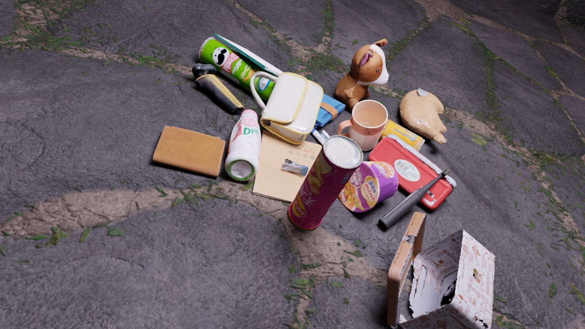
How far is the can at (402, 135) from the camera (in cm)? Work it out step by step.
Opposite edges: (383, 128), (423, 143)
Real size across the view ≈ 11.2 cm
Apparent size = √((423 − 383)² + (143 − 128)²) = 43 px
Focal length ≈ 420 px
Depth = focal length × real size ÷ apparent size = 420 × 11.2 ÷ 43 = 109.4 cm
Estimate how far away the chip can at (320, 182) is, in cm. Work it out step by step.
Opposite edges: (351, 139), (294, 224)
Real size across the view ≈ 18.5 cm
Apparent size = √((351 − 294)² + (224 − 139)²) = 102 px
Depth = focal length × real size ÷ apparent size = 420 × 18.5 ÷ 102 = 76.2 cm
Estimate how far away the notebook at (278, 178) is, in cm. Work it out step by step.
Opposite edges: (304, 141), (288, 202)
Real size across the view ≈ 14.1 cm
Apparent size = √((304 − 288)² + (202 − 141)²) = 63 px
Depth = focal length × real size ÷ apparent size = 420 × 14.1 ÷ 63 = 94.0 cm
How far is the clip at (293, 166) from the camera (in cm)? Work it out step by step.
Opposite edges: (282, 164), (306, 173)
Real size across the view ≈ 5.7 cm
Apparent size = √((306 − 282)² + (173 − 164)²) = 26 px
Depth = focal length × real size ÷ apparent size = 420 × 5.7 ÷ 26 = 92.1 cm
